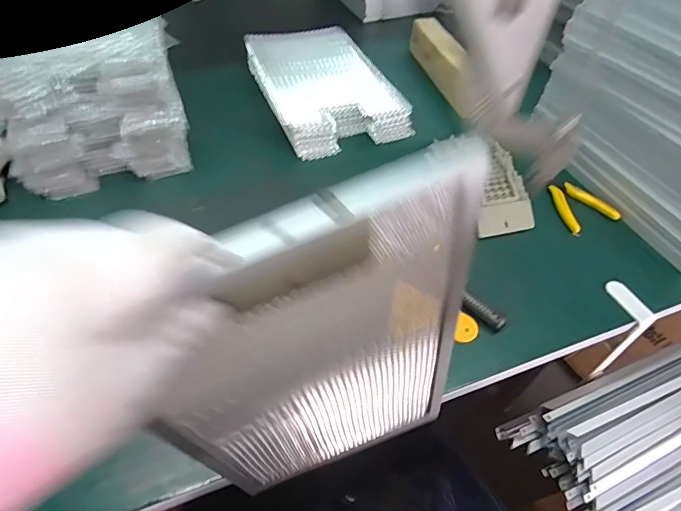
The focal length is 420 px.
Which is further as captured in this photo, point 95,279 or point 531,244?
point 531,244

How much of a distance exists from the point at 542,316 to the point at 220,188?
496 millimetres

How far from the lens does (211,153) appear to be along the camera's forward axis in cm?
69.8

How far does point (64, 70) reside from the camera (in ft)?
1.720

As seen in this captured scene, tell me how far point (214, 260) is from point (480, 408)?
3.321ft

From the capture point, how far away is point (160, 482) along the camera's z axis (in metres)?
0.387

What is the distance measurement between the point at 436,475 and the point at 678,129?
50.9 centimetres

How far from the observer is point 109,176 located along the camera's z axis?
64.7 centimetres

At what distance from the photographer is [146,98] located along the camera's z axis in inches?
22.05

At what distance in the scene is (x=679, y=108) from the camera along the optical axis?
517mm

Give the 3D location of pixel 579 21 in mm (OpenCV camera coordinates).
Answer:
(335, -328, 596)

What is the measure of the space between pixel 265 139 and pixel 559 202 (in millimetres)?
473

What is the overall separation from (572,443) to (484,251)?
0.265 m

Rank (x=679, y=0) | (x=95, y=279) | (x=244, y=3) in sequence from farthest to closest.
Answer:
1. (x=244, y=3)
2. (x=679, y=0)
3. (x=95, y=279)

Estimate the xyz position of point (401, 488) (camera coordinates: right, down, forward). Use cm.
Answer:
(6.2, 23.7, 43.4)

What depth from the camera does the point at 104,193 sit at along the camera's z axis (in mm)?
622

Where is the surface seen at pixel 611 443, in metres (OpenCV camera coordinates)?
(0.329, 0.228, 0.516)

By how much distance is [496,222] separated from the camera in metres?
0.592

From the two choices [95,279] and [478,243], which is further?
[478,243]

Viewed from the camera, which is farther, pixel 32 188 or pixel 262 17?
pixel 262 17

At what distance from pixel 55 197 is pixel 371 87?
1.729 feet

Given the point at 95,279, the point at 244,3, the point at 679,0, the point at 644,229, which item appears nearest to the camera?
the point at 95,279

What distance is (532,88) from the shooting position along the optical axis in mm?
698
